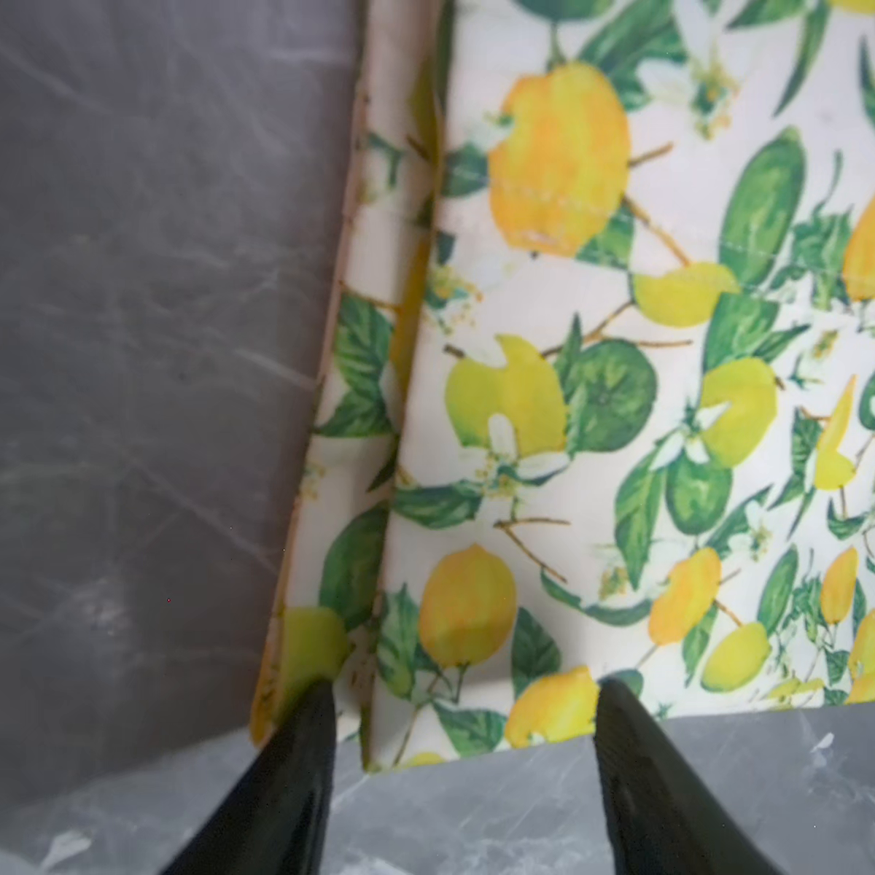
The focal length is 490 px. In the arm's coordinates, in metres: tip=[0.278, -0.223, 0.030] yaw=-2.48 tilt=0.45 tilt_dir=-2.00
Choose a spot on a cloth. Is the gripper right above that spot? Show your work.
Cloth: pixel (800, 356)
Going straight down, the gripper lands at: (458, 698)
Offset right in the picture ≈ 0.081 m
Offset up in the picture ≈ 0.060 m
Picture right, in the arm's axes = (cos(yaw), sin(yaw)) = (cos(-2.48), sin(-2.48)) = (-0.789, -0.614)
Picture up, in the arm's axes = (-sin(yaw), cos(yaw)) = (0.614, -0.789)
Move = offset right · picture right + offset up · picture up = 0.081 · (-0.789, -0.614) + 0.060 · (0.614, -0.789) = (-0.027, -0.097) m
New position = tip + move = (0.278, -0.223) + (-0.027, -0.097) = (0.251, -0.320) m
Distance to move = √((-0.027)² + (-0.097)²) = 0.101 m
Lined up (within 0.02 m)? 0.101 ≥ 0.02, so no
